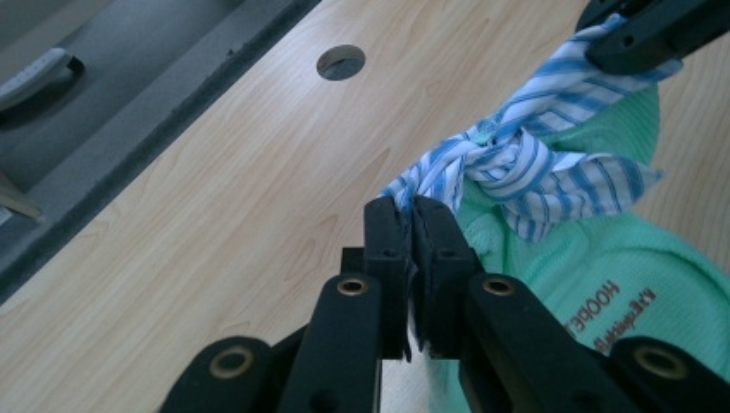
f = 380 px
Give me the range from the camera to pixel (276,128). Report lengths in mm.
339 millimeters
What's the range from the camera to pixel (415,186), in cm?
10.0 centimeters
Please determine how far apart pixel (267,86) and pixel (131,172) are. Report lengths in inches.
38.2 inches
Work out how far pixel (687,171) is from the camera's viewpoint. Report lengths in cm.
25.7 centimeters
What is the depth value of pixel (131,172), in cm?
111.9 centimeters
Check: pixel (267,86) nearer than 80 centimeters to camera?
yes
